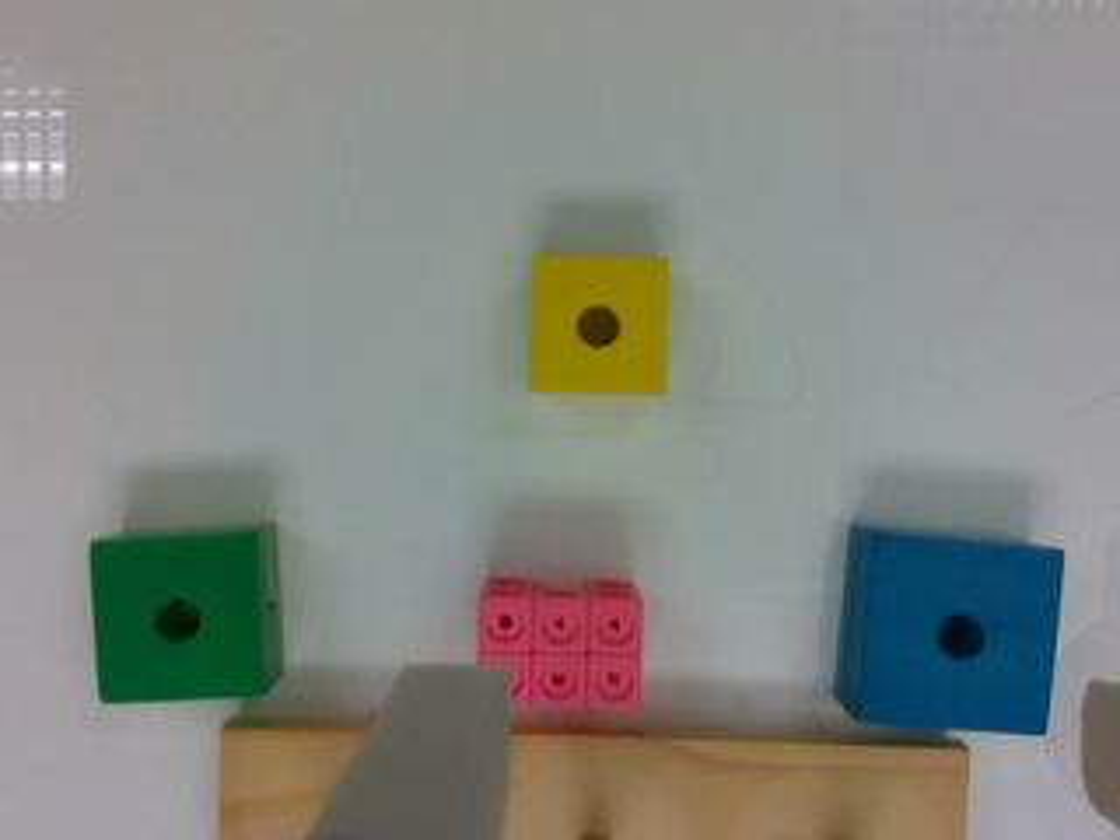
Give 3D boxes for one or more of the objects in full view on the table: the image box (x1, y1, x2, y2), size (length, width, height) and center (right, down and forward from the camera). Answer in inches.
pink toy brick: [584, 581, 644, 658], [0.8, 0.7, 1.4], [0.8, 2.8, 15.7] in
pink toy brick: [532, 588, 588, 654], [0.8, 0.7, 1.4], [0.0, 2.8, 15.7] in
pink toy brick: [476, 578, 536, 654], [0.9, 0.7, 1.4], [-0.8, 2.8, 15.7] in
yellow block: [532, 256, 668, 396], [1.9, 1.9, 1.1], [0.6, -1.4, 15.7] in
blue block: [836, 528, 1064, 735], [2.9, 2.7, 1.0], [5.6, 3.0, 16.0] in
green block: [91, 525, 284, 704], [2.5, 2.4, 1.1], [-5.3, 2.7, 15.8] in

